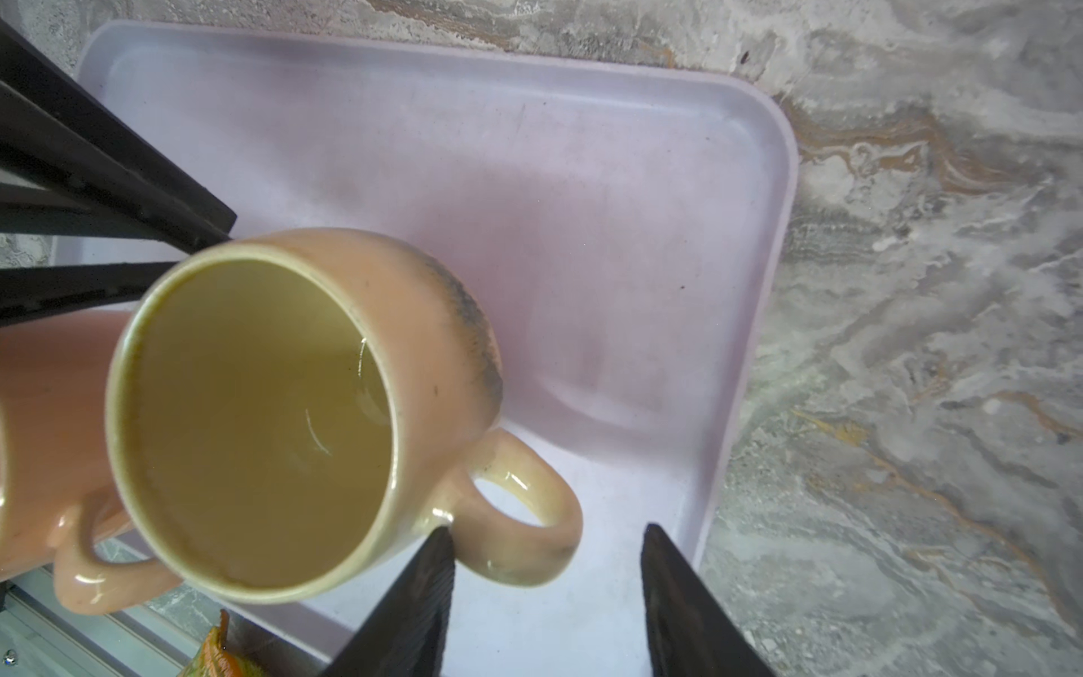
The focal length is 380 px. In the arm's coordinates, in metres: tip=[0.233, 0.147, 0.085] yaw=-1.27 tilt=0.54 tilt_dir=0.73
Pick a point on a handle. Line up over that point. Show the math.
Handle: at (494, 555)
Spot straight below the gripper: (539, 547)
Error right in the picture: about -0.009 m
Error up in the picture: about 0.001 m
Picture right, in the arm's axes = (cos(yaw), sin(yaw)) = (cos(-1.27), sin(-1.27)) = (0.296, -0.955)
Picture up, in the arm's axes = (-sin(yaw), cos(yaw)) = (0.955, 0.296)
Move = error right * picture right + error up * picture up = -0.009 * (0.296, -0.955) + 0.001 * (0.955, 0.296) = (-0.002, 0.009) m
Goal = tip + move = (0.233, 0.147) + (-0.002, 0.009) = (0.231, 0.156) m
Distance to move = sqrt((-0.002)^2 + 0.009^2) = 0.009 m
Lined up already (within 0.02 m)? 0.009 < 0.02, so yes
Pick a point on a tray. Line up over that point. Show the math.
Tray: at (595, 187)
Spot straight below the gripper: (539, 547)
Error right in the picture: about 0.008 m
Error up in the picture: about 0.108 m
Picture right, in the arm's axes = (cos(yaw), sin(yaw)) = (cos(-1.27), sin(-1.27)) = (0.296, -0.955)
Picture up, in the arm's axes = (-sin(yaw), cos(yaw)) = (0.955, 0.296)
Move = error right * picture right + error up * picture up = 0.008 * (0.296, -0.955) + 0.108 * (0.955, 0.296) = (0.106, 0.024) m
Goal = tip + move = (0.233, 0.147) + (0.106, 0.024) = (0.339, 0.171) m
Distance to move = sqrt(0.106^2 + 0.024^2) = 0.109 m
Lined up already (within 0.02 m)? 0.109 >= 0.02, so no
